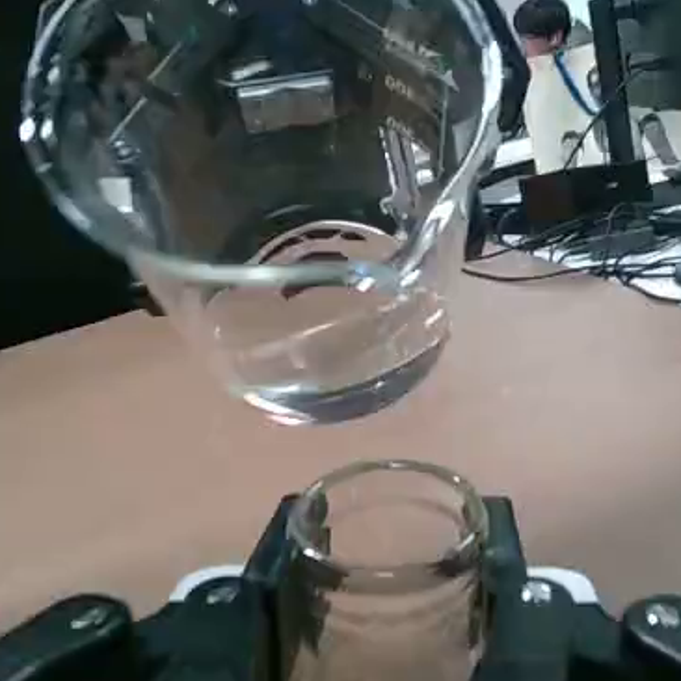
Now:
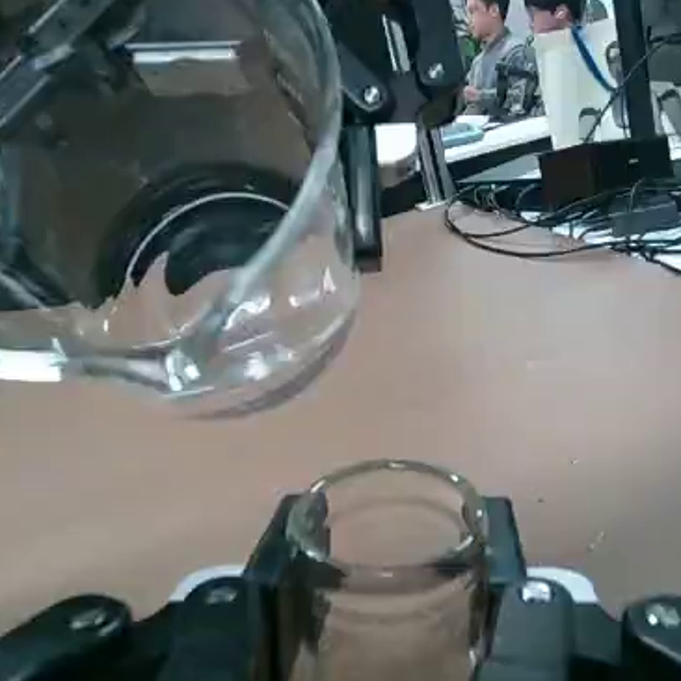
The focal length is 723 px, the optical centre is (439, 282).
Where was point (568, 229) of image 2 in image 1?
[548, 253]
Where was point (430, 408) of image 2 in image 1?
[406, 433]
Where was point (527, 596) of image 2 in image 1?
on the gripper
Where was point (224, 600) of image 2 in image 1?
on the gripper
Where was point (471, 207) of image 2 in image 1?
hidden
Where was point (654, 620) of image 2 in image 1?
on the gripper
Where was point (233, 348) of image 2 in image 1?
moved
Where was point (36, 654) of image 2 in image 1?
on the gripper
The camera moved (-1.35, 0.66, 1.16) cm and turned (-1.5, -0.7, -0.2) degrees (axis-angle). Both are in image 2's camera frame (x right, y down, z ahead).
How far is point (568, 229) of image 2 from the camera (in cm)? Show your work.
Match in image 1: (548, 253)
Lens distortion: small
With the camera's turn undone = (548, 253) rotated by (1.5, 0.7, 0.2) degrees = (557, 234)
Disparity in x = 557 − 568 = -11 px
Pixels from centre = 557 − 439 = 118 px
Depth = (focal length × move right − pixels from centre × move ahead) ÷ disparity = (723 × (-1.35) − 118 × 1.16) ÷ (-11) = (-976.05 − 136.88) ÷ (-11) = -1112.93 ÷ (-11) = 101.2 cm
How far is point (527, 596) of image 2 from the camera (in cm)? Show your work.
Match in image 1: it moves with the camera, so can't triangulate
Depth by eye ≈ 10.9 cm
